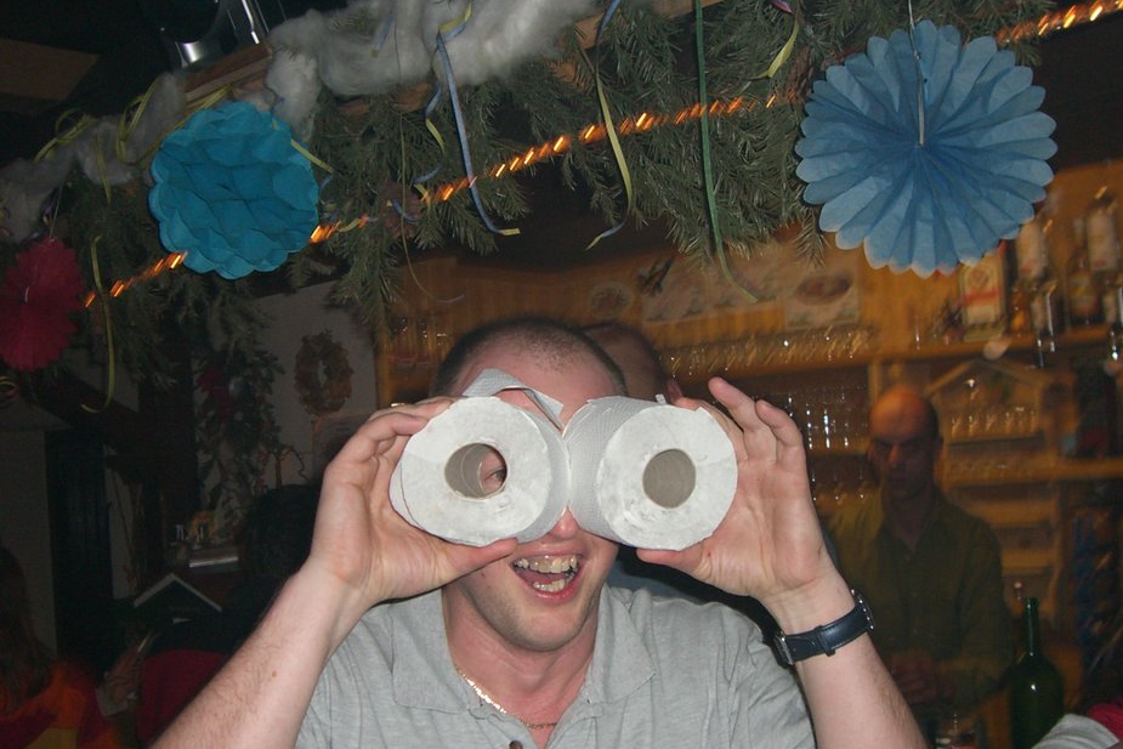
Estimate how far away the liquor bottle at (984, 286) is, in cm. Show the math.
Endpoints: (984, 256), (989, 336)
Physical span ≈ 21.1 cm
Span in pixels = √((989 − 984)² + (336 − 256)²) = 80 px
Focal length ≈ 1360 px
Distance from the camera = focal length × physical span ÷ span in pixels = 1360 × 21.1 ÷ 80 = 358.7 cm
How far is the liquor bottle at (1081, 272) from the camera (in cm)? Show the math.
Endpoints: (1079, 218), (1084, 327)
Physical span ≈ 28.3 cm
Span in pixels = √((1084 − 1079)² + (327 − 218)²) = 109 px
Distance from the camera = focal length × physical span ÷ span in pixels = 1360 × 28.3 ÷ 109 = 353.1 cm
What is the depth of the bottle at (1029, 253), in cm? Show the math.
Endpoints: (1030, 219), (1036, 285)
Physical span ≈ 16.9 cm
Span in pixels = √((1036 − 1030)² + (285 − 219)²) = 66 px
Distance from the camera = focal length × physical span ÷ span in pixels = 1360 × 16.9 ÷ 66 = 348.2 cm
